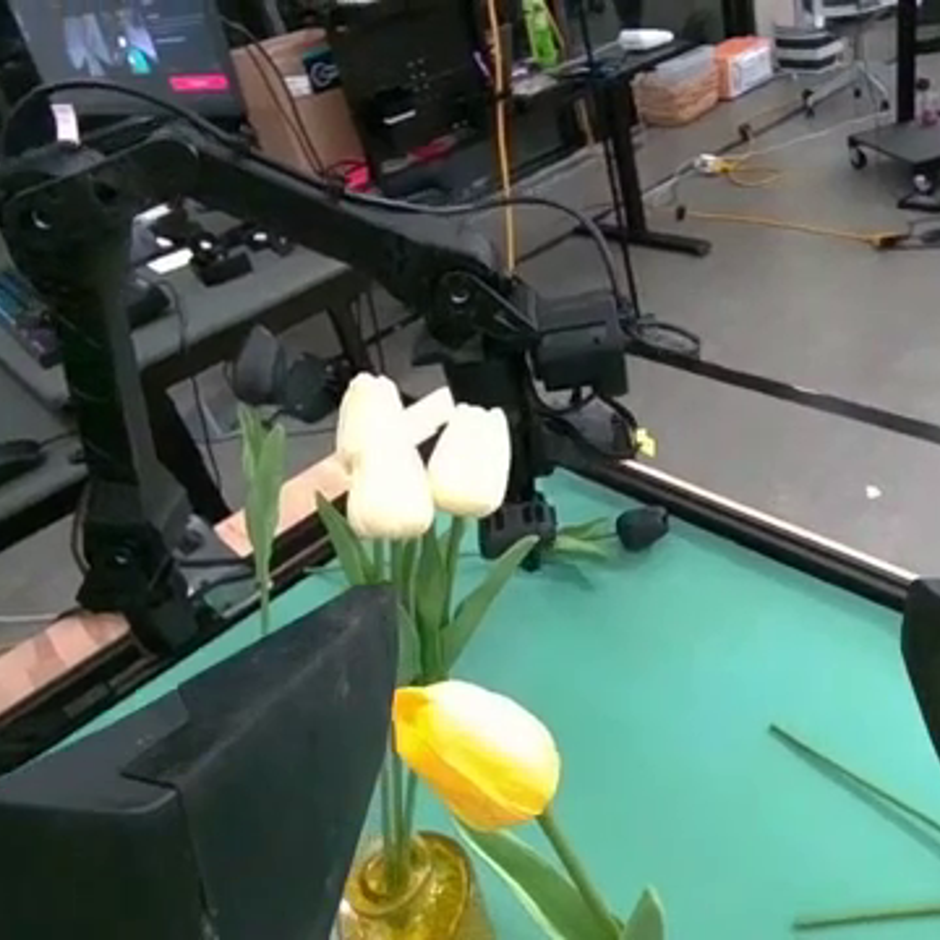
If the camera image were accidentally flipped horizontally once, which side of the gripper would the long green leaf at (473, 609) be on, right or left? right
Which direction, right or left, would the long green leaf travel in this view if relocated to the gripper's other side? right
